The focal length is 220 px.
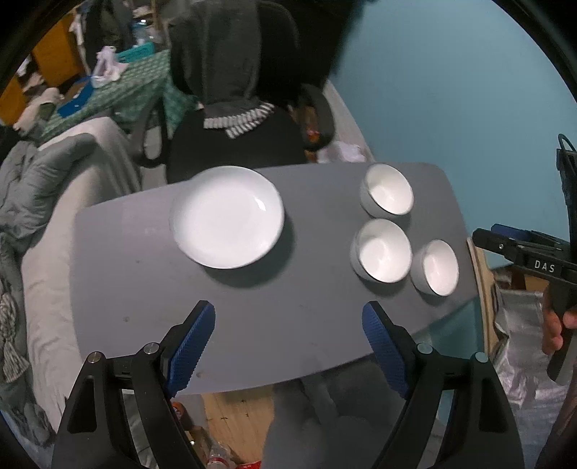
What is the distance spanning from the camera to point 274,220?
1.077 ft

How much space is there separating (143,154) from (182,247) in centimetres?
36.4

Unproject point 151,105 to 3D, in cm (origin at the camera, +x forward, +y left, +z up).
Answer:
(47.5, 40.6, 41.5)

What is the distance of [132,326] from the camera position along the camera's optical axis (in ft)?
0.930

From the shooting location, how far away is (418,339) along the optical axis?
2.087 feet

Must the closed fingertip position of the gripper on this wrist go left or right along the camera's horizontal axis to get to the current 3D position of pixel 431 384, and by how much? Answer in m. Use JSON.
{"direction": "right", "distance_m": 0.050}

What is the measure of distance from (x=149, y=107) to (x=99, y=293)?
533 mm

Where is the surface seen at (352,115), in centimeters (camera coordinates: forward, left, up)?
(80.8, -27.9, 55.3)

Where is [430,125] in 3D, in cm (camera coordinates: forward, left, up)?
(46.0, -39.8, 33.1)

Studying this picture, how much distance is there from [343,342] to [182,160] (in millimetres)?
645

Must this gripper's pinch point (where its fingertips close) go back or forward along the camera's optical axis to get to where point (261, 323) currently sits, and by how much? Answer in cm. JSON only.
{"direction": "forward", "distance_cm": 19.3}

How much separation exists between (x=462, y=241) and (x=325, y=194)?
0.371 meters

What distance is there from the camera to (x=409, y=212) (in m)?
0.416

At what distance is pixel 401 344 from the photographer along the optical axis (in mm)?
75

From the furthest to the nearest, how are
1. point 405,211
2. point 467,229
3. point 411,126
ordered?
point 411,126 > point 467,229 > point 405,211

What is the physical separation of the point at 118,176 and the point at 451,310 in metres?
1.269

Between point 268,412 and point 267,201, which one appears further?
point 268,412

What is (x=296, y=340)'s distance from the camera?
1.065 feet

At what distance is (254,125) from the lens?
2.148ft

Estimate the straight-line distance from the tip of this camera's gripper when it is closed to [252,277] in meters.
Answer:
0.216

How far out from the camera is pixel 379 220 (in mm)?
341

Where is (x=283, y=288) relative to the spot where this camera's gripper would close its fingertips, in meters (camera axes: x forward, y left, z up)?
(0.212, 0.005, -0.034)

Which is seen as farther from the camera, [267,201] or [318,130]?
[318,130]

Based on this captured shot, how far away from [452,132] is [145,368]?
66.5 centimetres

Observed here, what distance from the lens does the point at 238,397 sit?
2.496ft

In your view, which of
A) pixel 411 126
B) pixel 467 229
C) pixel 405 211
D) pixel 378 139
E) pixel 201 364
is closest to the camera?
pixel 201 364
